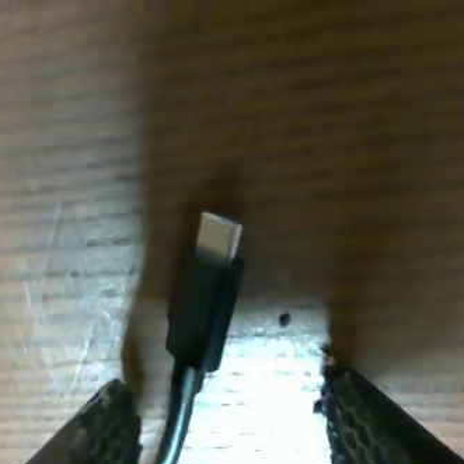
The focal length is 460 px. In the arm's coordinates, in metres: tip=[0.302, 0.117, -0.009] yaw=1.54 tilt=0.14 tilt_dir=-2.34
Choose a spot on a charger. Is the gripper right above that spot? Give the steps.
Charger: pixel (203, 303)
Spot straight below the gripper: (217, 409)
Error right in the picture ≈ -0.003 m
Error up in the picture ≈ 0.027 m
Picture right, in the arm's axes = (cos(yaw), sin(yaw)) = (cos(1.54), sin(1.54)) = (0.031, 1.000)
Picture up, in the arm's axes = (-sin(yaw), cos(yaw)) = (-1.000, 0.031)
Move = error right × picture right + error up × picture up = -0.003 × (0.031, 1.000) + 0.027 × (-1.000, 0.031) = (-0.027, -0.002) m
Goal = tip + move = (0.302, 0.117) + (-0.027, -0.002) = (0.275, 0.115) m
Length of the move = √((-0.027)² + (-0.002)²) = 0.027 m
Lined up (within 0.02 m)? 0.027 ≥ 0.02, so no
